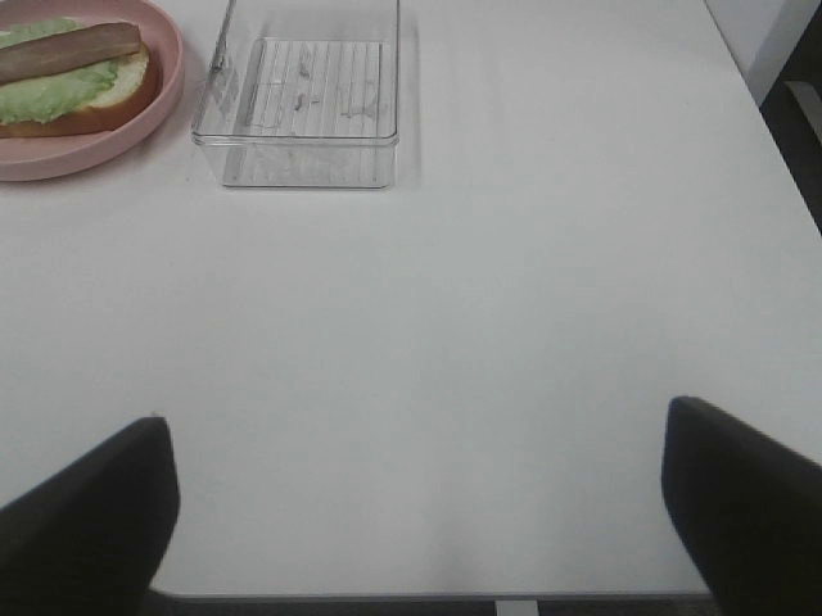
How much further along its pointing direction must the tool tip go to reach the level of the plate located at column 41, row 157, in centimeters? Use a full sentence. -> In the gripper's forward direction, the gap from the tips to the plate located at column 41, row 157 measures 33.0 centimeters.
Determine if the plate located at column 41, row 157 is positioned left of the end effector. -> yes
